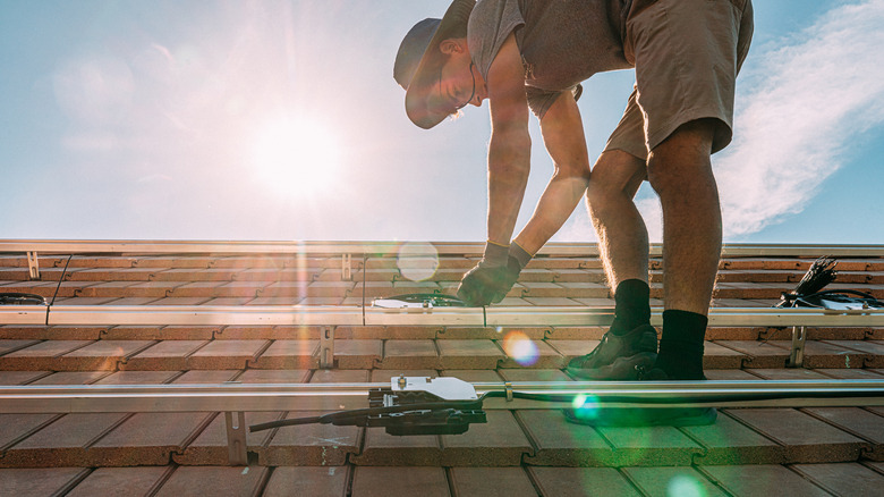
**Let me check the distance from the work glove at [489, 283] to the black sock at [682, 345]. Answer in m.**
Roughly 0.47 m

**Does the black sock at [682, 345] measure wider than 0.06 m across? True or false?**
True

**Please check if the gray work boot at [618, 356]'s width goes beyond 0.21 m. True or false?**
False

